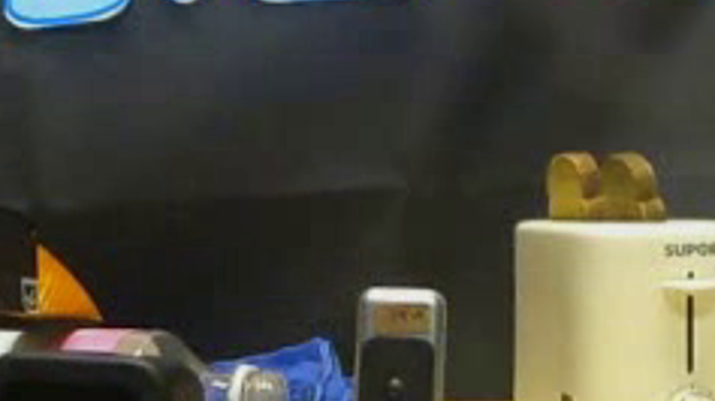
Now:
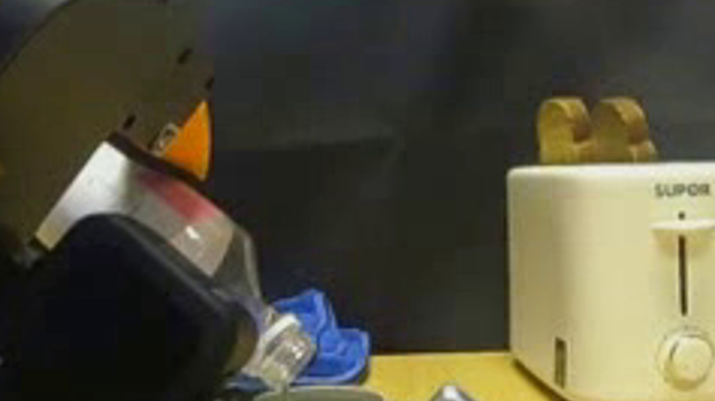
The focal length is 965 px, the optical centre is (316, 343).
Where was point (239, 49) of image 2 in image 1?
[248, 97]
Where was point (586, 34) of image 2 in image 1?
[597, 86]
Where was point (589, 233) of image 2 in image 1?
[597, 291]
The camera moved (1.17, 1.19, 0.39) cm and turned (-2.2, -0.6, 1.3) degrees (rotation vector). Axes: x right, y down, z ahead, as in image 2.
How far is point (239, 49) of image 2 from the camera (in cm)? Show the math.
In image 1: (248, 97)
Lens distortion: too large to triangulate
Depth by eye ≈ 72.2 cm
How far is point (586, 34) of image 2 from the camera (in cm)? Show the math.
In image 1: (597, 86)
Lens distortion: too large to triangulate
Depth by eye ≈ 71.9 cm
